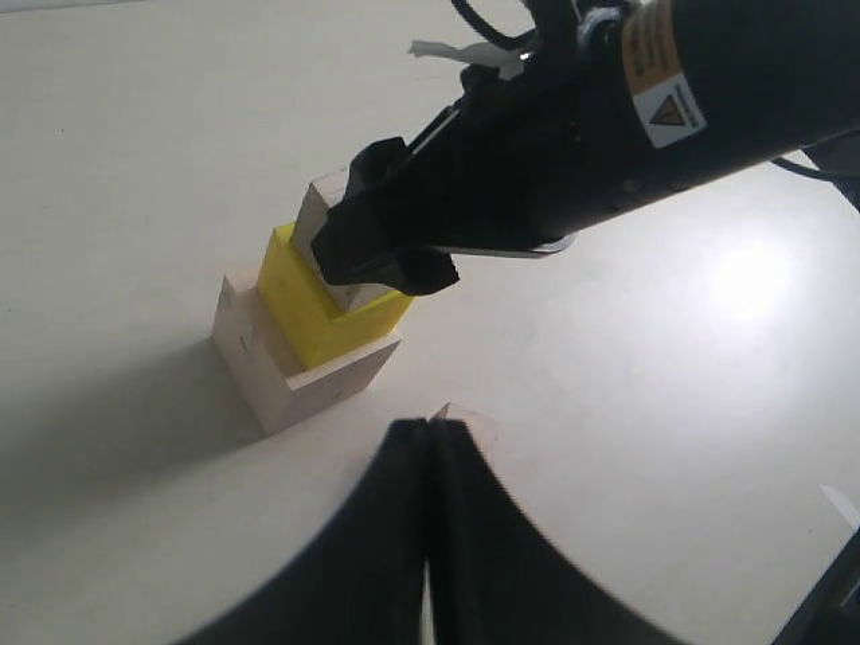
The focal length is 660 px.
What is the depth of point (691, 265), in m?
0.663
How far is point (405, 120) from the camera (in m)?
0.624
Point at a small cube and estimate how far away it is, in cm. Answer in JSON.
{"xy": [285, 393], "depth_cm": 37.0}
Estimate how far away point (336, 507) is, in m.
0.416
